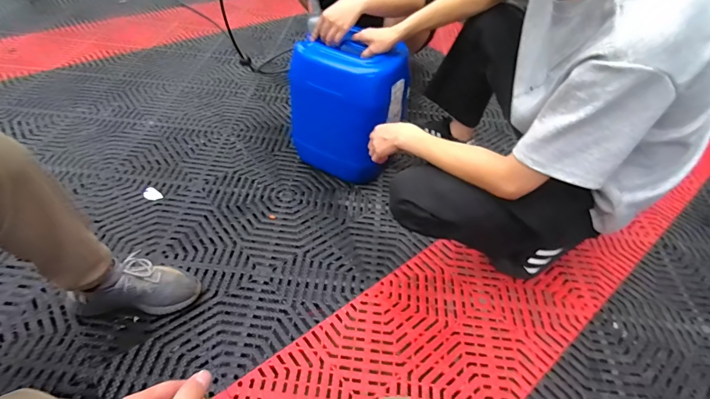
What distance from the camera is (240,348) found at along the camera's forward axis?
0.873m

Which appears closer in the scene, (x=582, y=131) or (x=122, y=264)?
(x=582, y=131)

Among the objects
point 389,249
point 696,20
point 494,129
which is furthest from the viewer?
point 494,129

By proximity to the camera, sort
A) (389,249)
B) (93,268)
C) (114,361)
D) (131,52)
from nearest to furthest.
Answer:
(93,268) < (114,361) < (389,249) < (131,52)

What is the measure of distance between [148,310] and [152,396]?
60.8 cm

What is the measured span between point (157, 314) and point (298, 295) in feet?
1.097

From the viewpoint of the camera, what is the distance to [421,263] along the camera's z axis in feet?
3.562

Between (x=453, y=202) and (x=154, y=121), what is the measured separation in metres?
1.270

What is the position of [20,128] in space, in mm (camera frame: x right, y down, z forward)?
(-1240, -264, 1409)

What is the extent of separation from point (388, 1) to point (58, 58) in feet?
5.716

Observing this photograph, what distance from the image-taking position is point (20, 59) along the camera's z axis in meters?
1.845

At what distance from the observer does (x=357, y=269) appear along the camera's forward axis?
105.4 cm

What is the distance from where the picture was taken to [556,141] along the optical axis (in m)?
0.628

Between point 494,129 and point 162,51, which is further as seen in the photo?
point 162,51

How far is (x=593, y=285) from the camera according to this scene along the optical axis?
1.079 metres

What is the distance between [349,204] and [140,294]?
0.630m

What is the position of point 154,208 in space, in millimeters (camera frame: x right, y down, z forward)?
(-612, 29, 1163)

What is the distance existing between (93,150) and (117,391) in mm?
902

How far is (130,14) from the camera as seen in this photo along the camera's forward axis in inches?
93.54

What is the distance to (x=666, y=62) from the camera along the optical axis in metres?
0.515

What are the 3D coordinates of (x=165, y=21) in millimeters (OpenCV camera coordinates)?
(-1170, -1093, 2342)

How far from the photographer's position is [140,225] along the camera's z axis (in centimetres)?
111.0

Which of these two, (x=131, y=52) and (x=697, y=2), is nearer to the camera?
(x=697, y=2)
